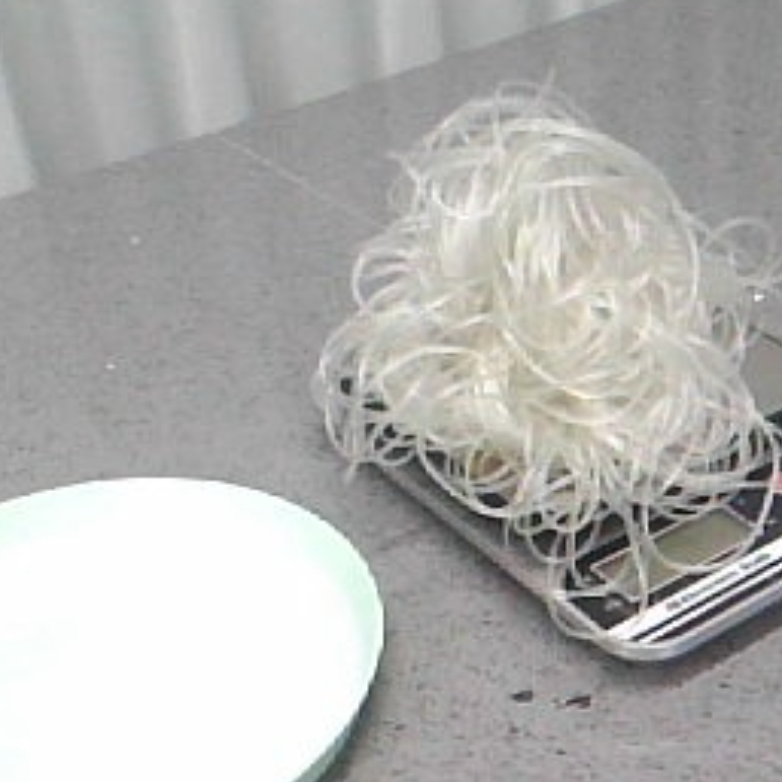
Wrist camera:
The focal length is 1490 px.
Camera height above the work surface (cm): 30.5
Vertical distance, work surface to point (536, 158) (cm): 12.7
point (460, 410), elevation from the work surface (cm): 5.9
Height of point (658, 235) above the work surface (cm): 10.0
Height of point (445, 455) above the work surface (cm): 3.6
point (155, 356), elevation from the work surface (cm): 0.0
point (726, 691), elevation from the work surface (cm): 0.0
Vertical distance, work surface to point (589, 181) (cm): 12.1
